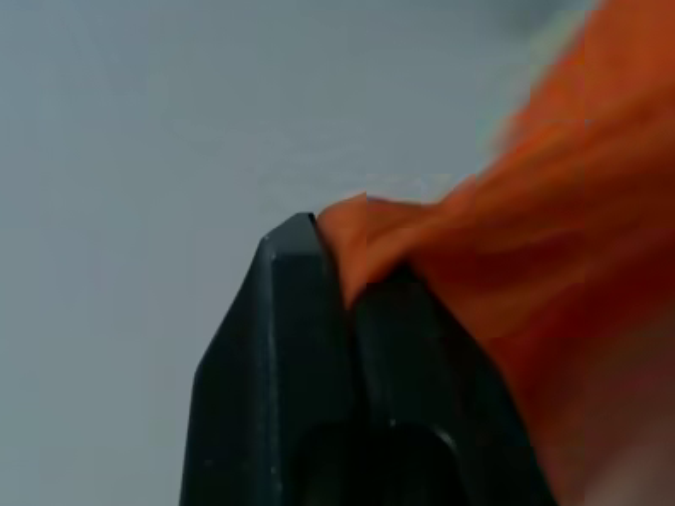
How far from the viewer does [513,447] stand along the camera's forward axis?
6.7cm

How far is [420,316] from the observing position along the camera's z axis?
2.80 inches

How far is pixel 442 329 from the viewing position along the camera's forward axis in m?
0.07

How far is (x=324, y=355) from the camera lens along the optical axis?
6.6 centimetres

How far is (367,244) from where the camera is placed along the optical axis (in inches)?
3.04

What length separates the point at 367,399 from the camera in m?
0.07

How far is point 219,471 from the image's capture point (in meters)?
0.06

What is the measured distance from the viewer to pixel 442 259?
8.2 centimetres
